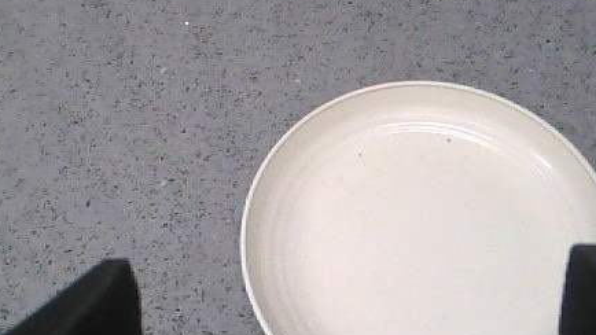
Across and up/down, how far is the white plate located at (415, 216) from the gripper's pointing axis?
4.1 cm right and 11.3 cm down
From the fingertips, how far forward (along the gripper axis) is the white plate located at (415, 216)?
~23.3 cm
